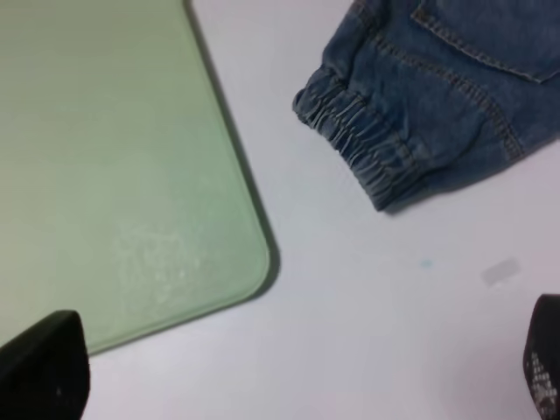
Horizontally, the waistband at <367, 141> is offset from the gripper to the right.
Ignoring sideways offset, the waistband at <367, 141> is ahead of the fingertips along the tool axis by 0.27 m.
